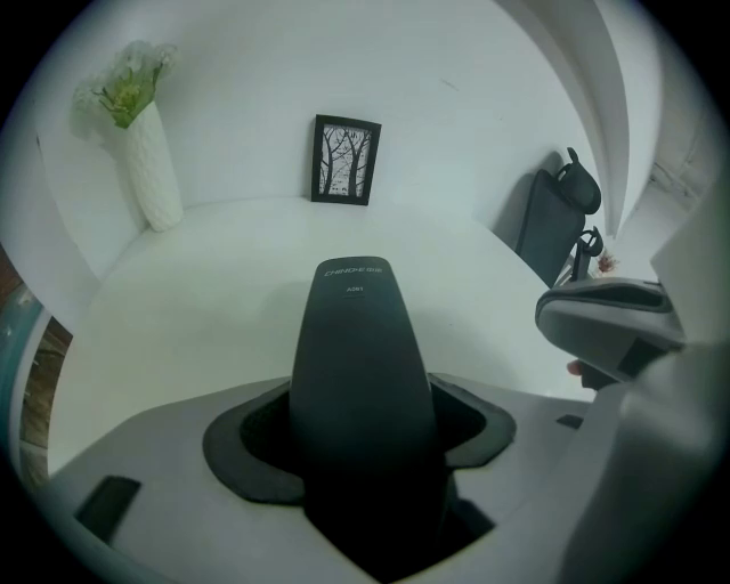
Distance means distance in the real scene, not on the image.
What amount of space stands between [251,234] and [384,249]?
0.617 ft

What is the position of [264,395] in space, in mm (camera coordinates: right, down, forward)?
(-47, 48, 66)

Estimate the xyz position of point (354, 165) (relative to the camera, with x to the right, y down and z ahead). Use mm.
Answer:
(-21, -225, 269)

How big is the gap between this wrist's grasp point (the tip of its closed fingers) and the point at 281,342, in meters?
0.077

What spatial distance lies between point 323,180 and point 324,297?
0.893ft

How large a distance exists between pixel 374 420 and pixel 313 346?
0.045 meters

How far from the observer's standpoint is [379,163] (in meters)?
0.291

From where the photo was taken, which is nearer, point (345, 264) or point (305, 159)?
point (345, 264)

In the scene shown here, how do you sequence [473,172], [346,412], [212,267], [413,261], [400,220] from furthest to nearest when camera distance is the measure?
[473,172] → [400,220] → [413,261] → [212,267] → [346,412]

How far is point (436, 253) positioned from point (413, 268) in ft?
0.229

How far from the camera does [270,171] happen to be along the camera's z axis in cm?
24.7

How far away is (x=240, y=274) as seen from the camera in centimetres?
15.8

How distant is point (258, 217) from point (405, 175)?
300mm

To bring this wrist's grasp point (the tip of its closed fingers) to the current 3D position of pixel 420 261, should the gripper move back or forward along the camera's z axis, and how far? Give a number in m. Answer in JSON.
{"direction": "forward", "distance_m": 0.127}

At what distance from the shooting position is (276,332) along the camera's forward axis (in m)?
0.129

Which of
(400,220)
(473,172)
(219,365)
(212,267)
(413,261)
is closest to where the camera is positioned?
(219,365)

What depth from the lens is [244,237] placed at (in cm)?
19.7

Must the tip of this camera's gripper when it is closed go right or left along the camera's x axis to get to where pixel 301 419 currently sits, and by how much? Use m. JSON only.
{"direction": "left", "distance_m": 0.036}

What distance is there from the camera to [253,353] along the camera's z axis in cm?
11.3

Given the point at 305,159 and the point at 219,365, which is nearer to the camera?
the point at 219,365

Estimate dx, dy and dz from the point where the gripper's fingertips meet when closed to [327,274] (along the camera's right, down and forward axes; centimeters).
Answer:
(-3.3, -6.4, 0.1)

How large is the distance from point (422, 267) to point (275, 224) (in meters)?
0.223

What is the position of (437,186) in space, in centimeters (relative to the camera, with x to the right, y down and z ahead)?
(17.2, -25.2, 36.1)

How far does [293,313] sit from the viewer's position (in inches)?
5.67

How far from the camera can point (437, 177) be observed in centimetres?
34.2

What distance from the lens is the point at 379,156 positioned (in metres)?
0.281

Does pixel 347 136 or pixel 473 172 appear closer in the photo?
pixel 347 136
